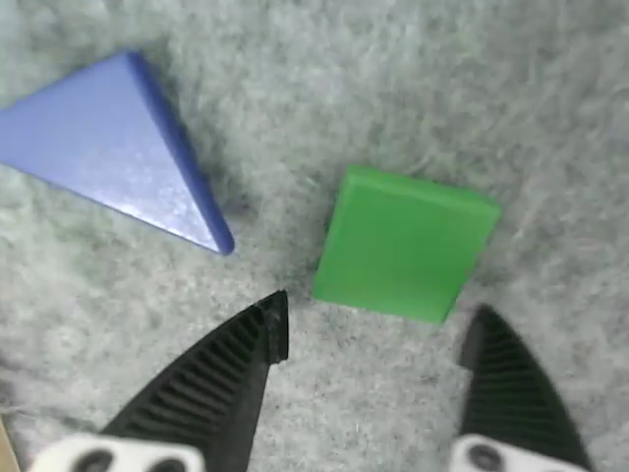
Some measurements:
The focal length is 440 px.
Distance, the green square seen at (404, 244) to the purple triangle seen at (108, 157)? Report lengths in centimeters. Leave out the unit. 6.8
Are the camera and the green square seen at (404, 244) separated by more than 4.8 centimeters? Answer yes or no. Yes.
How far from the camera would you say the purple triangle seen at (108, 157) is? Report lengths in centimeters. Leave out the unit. 9.5
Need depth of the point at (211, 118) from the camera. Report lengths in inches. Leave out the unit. 4.0
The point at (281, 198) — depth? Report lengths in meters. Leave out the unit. 0.108
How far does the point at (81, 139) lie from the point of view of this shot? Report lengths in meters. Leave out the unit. 0.094
